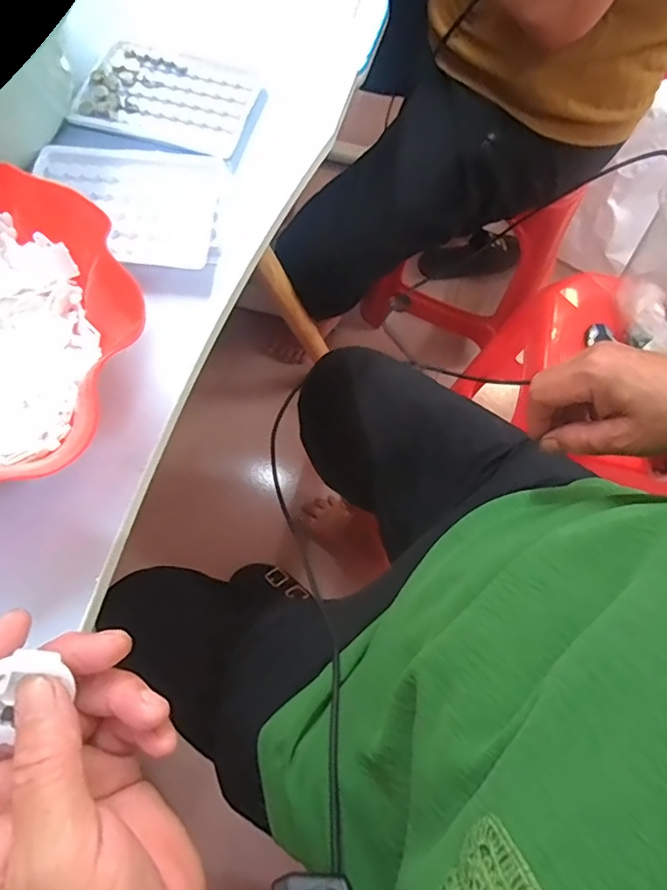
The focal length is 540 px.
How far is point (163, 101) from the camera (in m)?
0.408
